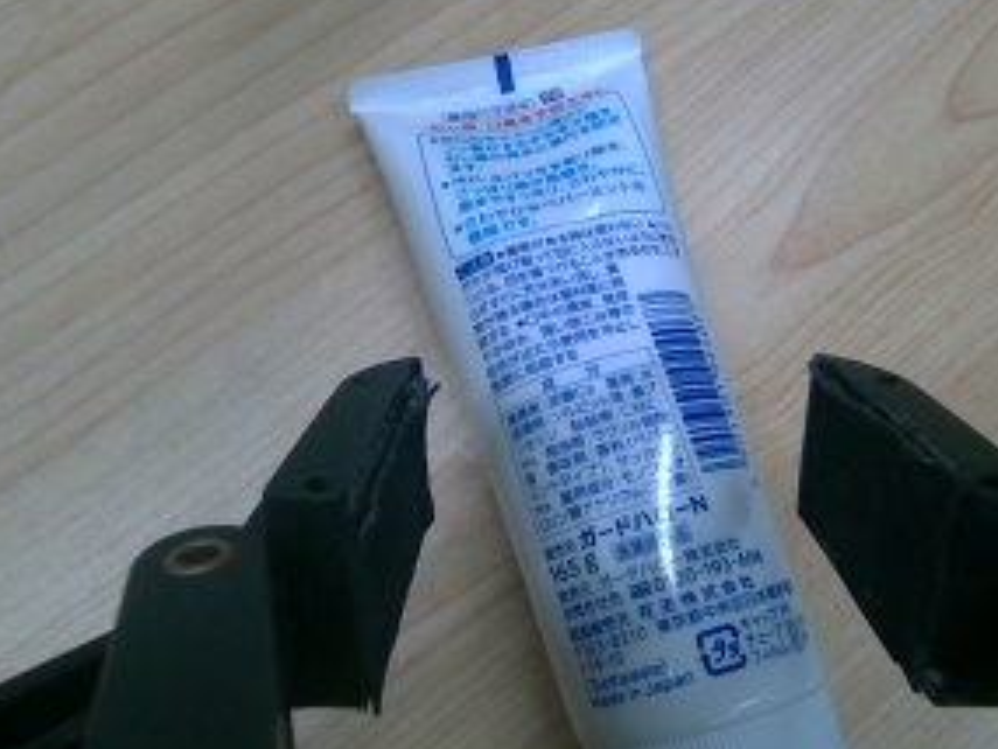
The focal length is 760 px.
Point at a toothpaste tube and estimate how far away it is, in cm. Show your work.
Position in the image: (590, 386)
Edges: (493, 468), (728, 398)
Apparent size = √((728 − 493)² + (468 − 398)²) = 245 px
Real size ≈ 4.0 cm
Depth = focal length × real size ÷ apparent size = 760 × 4.0 ÷ 245 = 12.4 cm
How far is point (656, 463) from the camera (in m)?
0.115
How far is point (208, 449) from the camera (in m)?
0.145
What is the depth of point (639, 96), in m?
0.152
